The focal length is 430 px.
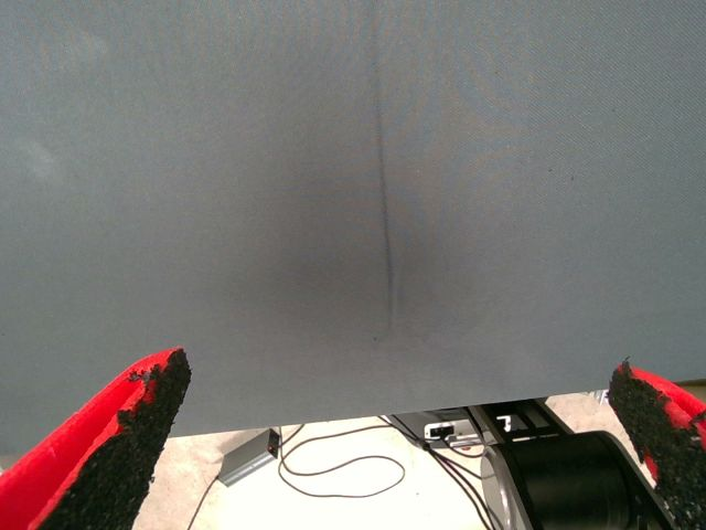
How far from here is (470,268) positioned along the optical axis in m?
0.256

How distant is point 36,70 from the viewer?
200 millimetres

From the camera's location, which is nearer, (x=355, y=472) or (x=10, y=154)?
(x=10, y=154)

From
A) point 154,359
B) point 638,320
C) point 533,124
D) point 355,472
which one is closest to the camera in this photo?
point 154,359

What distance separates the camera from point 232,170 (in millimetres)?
223

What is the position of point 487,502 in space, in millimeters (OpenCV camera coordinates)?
(188, 345, 635)

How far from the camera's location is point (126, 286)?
24.4 centimetres

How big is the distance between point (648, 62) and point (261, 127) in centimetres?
19.9

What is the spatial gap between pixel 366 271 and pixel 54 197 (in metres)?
0.170

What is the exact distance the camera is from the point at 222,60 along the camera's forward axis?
0.203 meters

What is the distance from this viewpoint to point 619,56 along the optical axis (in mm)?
215

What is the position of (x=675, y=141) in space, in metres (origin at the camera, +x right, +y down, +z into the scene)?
(0.173, -0.071, 0.234)

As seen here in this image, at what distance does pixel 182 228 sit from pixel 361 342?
0.408 feet

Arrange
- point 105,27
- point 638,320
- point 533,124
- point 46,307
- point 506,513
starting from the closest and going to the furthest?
point 105,27 → point 533,124 → point 46,307 → point 638,320 → point 506,513

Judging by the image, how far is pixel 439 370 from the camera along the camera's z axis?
11.14 inches

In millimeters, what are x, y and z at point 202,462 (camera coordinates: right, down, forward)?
(-563, 682, 1526)

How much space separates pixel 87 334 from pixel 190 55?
170 mm

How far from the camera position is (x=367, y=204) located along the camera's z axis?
0.235 meters

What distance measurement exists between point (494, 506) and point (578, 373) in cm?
40.4

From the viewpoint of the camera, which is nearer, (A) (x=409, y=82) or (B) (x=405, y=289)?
(A) (x=409, y=82)

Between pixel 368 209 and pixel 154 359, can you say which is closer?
pixel 154 359

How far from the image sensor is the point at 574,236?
25.2cm

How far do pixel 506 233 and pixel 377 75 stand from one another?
11.3cm
